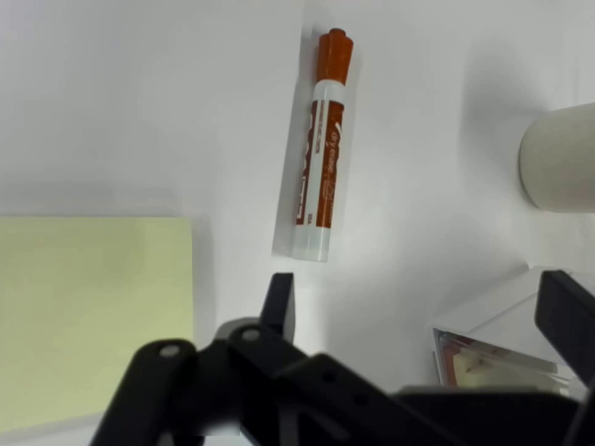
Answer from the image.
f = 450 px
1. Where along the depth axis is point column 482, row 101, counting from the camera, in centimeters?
30.8
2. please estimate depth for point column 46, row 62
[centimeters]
18.1
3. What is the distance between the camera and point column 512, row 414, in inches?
3.4
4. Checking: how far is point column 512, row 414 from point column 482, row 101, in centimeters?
26.7
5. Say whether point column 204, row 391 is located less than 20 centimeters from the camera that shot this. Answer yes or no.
Yes
